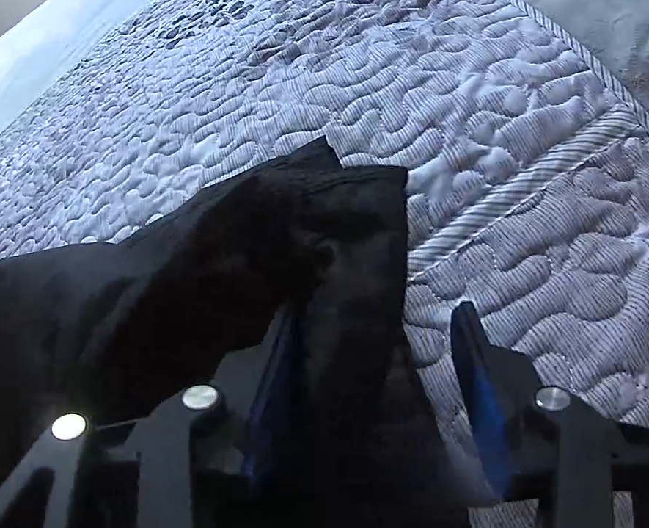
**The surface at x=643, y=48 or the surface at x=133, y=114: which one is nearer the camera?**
surface at x=643, y=48

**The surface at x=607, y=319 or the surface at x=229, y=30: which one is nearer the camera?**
surface at x=607, y=319

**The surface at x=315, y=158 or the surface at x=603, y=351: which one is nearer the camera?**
surface at x=603, y=351

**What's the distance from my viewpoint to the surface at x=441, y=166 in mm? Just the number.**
214

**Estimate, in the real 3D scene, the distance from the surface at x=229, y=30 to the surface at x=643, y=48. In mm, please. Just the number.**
365

